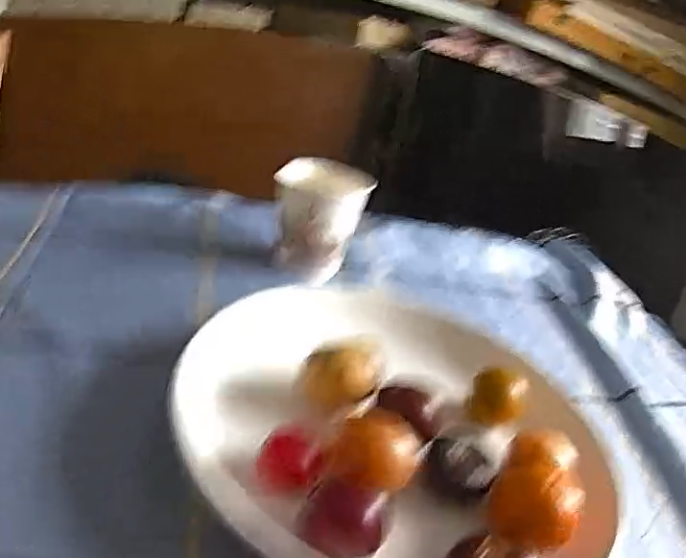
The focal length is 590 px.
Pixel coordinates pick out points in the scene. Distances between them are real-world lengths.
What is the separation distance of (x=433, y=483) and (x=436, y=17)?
1.316 metres

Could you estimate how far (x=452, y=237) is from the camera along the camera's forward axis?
2.174 ft

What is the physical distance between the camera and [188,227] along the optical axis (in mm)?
534

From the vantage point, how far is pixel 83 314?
37.4 cm

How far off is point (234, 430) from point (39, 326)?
160 millimetres

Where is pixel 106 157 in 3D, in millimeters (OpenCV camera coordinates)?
(-500, -283, 1204)

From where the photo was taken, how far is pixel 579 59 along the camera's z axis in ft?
4.525

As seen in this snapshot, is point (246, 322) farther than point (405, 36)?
No

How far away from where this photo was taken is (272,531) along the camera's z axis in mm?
239

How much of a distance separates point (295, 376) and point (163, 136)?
100.7cm

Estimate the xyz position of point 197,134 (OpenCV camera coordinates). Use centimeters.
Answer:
(-30.6, -32.3, 124.2)

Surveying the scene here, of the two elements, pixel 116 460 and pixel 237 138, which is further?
pixel 237 138

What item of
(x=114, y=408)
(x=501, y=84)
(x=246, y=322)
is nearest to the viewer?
(x=114, y=408)

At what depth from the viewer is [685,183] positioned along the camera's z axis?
1438 millimetres

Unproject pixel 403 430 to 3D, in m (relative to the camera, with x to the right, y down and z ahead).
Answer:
(0.030, 0.072, 0.278)

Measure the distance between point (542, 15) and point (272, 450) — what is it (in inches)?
52.15

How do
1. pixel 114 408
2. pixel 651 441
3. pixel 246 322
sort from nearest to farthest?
pixel 114 408 < pixel 246 322 < pixel 651 441

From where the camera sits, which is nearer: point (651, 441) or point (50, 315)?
point (50, 315)

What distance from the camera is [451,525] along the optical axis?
28.1 centimetres

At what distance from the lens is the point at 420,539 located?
0.267m

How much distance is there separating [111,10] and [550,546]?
1287 millimetres

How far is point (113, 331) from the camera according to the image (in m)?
0.366

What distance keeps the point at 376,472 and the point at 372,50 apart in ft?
3.891
